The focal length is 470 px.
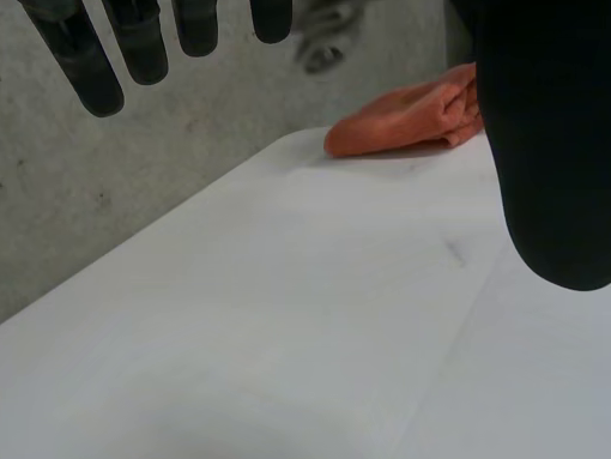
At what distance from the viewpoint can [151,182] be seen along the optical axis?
2.448ft

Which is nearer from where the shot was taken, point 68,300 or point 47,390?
point 47,390

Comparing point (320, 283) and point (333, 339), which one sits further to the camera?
point (320, 283)

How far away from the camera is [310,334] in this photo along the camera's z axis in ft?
1.195

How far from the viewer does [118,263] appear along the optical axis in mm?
633

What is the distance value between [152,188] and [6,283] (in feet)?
0.827

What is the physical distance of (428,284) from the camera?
1.240 ft

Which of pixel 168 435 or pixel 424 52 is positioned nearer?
pixel 168 435

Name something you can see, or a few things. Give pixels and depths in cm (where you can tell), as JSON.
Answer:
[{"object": "lifted grey towel", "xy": [336, 0]}, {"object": "orange towel", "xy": [404, 121], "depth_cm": 60.5}]

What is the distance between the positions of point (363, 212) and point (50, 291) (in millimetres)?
431

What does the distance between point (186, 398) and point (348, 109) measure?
949 mm

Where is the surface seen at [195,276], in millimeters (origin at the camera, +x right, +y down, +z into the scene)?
(-121, 51, 516)

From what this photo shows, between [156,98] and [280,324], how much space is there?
20.06 inches

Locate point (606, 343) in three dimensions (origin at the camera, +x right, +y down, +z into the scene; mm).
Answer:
(174, 66, 278)

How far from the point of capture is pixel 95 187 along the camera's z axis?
26.49 inches

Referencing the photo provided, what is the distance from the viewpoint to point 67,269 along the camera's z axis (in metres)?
0.646

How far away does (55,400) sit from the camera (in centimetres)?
38.9

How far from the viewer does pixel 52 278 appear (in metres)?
0.630
